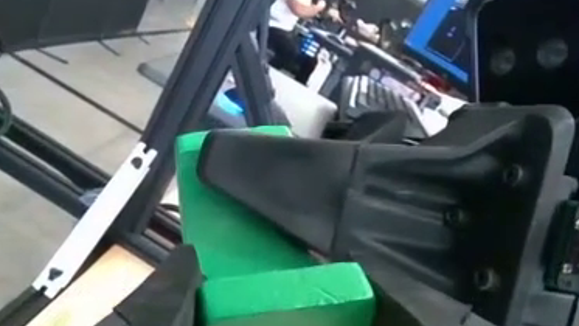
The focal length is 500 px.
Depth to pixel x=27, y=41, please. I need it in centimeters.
273.3 cm

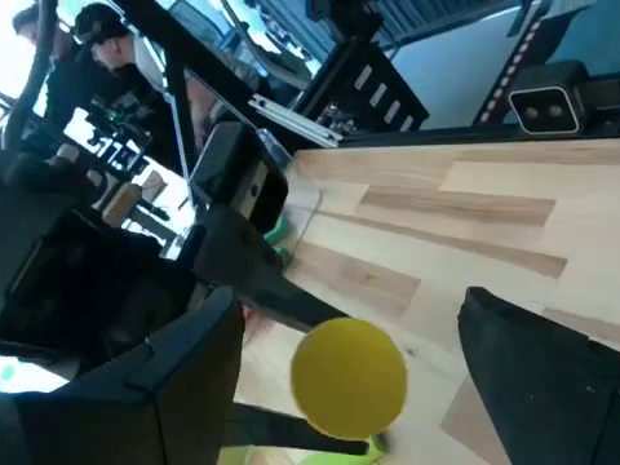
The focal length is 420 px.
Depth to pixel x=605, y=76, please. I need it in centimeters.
27.1 cm

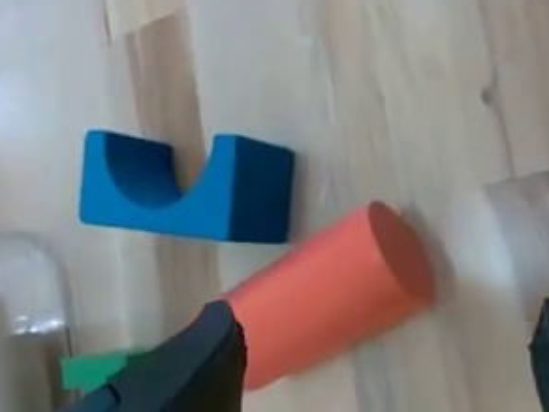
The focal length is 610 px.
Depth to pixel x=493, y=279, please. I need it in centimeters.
15.5 cm

